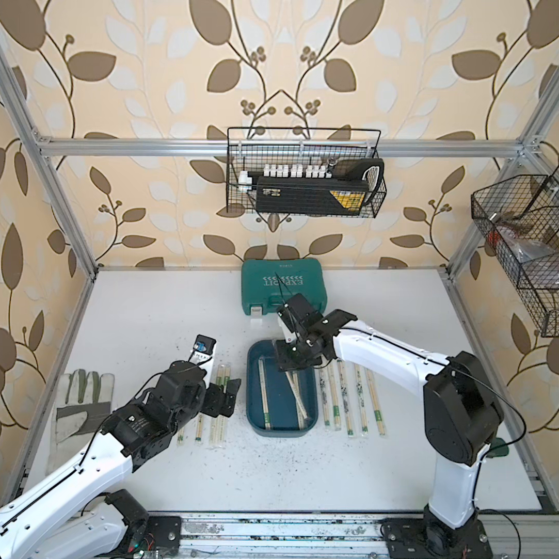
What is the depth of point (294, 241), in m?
1.182
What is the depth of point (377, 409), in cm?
92.5
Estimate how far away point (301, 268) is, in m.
1.185
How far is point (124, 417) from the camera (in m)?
0.559
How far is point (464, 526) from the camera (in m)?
0.638
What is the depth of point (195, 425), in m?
0.909
